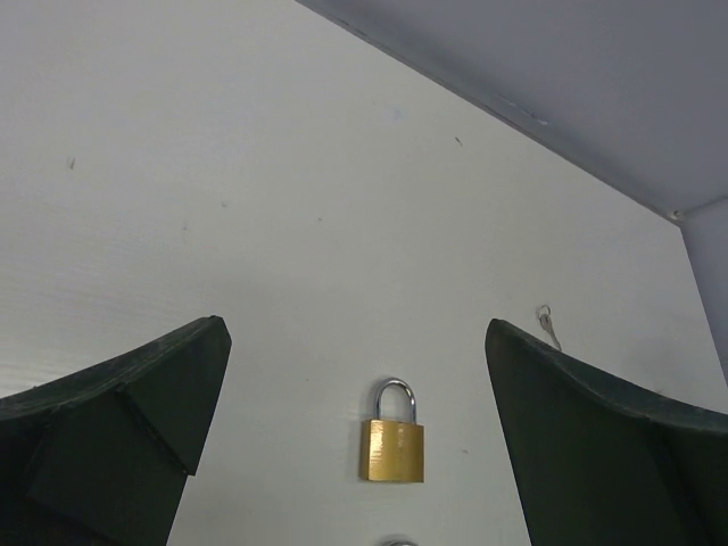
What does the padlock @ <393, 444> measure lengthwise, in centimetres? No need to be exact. around 7 cm
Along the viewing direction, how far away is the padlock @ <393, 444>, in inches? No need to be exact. 12 in.
